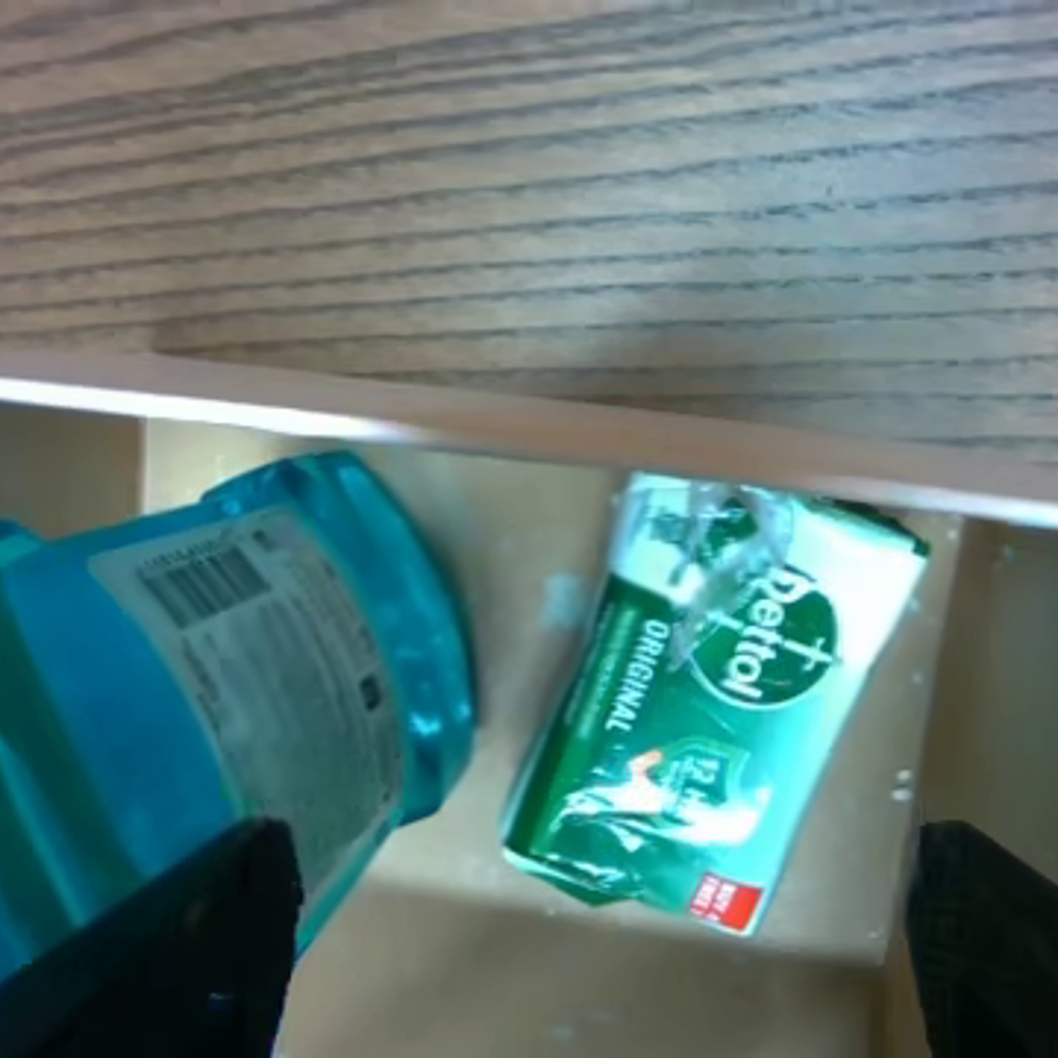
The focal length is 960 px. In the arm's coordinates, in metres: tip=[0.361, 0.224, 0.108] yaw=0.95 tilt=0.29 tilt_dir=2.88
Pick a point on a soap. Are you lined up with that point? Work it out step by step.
Soap: at (709, 706)
Going straight down, the gripper lands at: (637, 641)
Offset right in the image ≈ 0.014 m
Offset up in the image ≈ -0.012 m
Image right, in the arm's axes = (cos(yaw), sin(yaw)) = (cos(0.95), sin(0.95)) = (0.582, 0.813)
Image up, in the arm's axes = (-sin(yaw), cos(yaw)) = (-0.813, 0.582)
Move = offset right × image right + offset up × image up = 0.014 × (0.582, 0.813) + (-0.012) × (-0.813, 0.582) = (0.018, 0.004) m
Target = tip + move = (0.361, 0.224) + (0.018, 0.004) = (0.379, 0.228) m
Distance to move = √(0.018² + 0.004²) = 0.018 m
Lined up (within 0.02 m)? 0.018 < 0.02, so yes
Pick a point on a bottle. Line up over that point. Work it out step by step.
Bottle: at (98, 736)
Going straight down, the gripper lands at: (637, 641)
Offset right in the image ≈ -0.054 m
Offset up in the image ≈ 0.009 m (measured parallel to the ground, though from here the point appears below the landing spot)
Image right, in the arm's axes = (cos(yaw), sin(yaw)) = (cos(0.95), sin(0.95)) = (0.582, 0.813)
Image up, in the arm's axes = (-sin(yaw), cos(yaw)) = (-0.813, 0.582)
Move = offset right × image right + offset up × image up = -0.054 × (0.582, 0.813) + 0.009 × (-0.813, 0.582) = (-0.039, -0.039) m
Target = tip + move = (0.361, 0.224) + (-0.039, -0.039) = (0.322, 0.185) m
Distance to move = √((-0.039)² + (-0.039)²) = 0.055 m
Lined up to begin with (within 0.02 m)? 0.055 ≥ 0.02, so no
